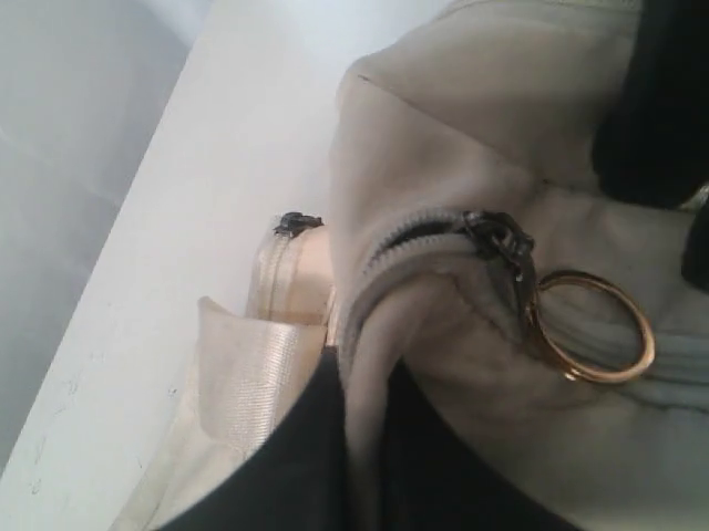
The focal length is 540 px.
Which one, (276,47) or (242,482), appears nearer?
(242,482)

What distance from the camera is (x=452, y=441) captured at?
0.080 m

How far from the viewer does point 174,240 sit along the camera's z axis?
48.8 cm

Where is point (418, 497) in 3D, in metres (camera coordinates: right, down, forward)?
(0.008, 0.031, 0.065)

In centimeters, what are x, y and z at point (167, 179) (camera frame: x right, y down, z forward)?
(-18.2, -6.0, 54.0)

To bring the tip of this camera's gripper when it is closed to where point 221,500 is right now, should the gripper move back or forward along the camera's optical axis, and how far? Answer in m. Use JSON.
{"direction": "back", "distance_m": 0.054}

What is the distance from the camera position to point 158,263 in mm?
481

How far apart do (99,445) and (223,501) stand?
1.325 feet

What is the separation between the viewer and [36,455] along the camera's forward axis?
0.434 meters

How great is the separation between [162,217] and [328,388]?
0.455 metres

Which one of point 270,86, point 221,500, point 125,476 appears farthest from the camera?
point 270,86

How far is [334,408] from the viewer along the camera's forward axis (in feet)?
0.291

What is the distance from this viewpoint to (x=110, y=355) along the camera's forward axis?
1.481 ft

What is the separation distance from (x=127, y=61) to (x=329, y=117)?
28.9cm

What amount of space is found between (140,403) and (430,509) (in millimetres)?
398

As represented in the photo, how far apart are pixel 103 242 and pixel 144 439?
0.261 m

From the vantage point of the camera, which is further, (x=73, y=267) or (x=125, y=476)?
(x=73, y=267)

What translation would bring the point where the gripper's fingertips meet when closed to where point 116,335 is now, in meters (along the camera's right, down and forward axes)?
(-0.199, 0.048, 0.340)

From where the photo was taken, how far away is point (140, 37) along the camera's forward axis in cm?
63.4

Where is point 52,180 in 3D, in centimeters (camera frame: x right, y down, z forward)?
(-29.1, -5.8, 53.3)

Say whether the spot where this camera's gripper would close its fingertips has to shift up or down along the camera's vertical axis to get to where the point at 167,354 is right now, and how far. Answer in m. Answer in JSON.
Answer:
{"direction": "down", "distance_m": 0.056}

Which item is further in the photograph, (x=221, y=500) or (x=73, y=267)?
(x=73, y=267)

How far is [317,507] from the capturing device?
0.206 ft

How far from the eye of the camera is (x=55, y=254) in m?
0.534

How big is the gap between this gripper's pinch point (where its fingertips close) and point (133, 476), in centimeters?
33.1

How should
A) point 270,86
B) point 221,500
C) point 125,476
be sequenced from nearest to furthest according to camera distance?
point 221,500
point 125,476
point 270,86
